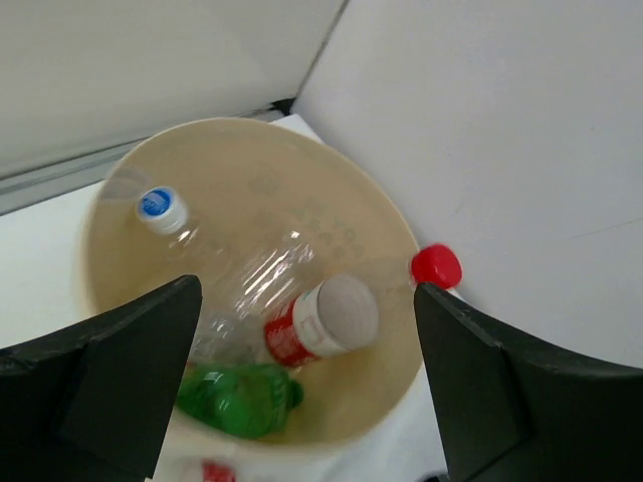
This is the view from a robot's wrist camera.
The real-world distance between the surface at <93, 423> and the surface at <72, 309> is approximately thirty-eight centimetres.
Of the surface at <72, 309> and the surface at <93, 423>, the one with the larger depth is the surface at <72, 309>.
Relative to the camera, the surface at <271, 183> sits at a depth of thirty-six centimetres.
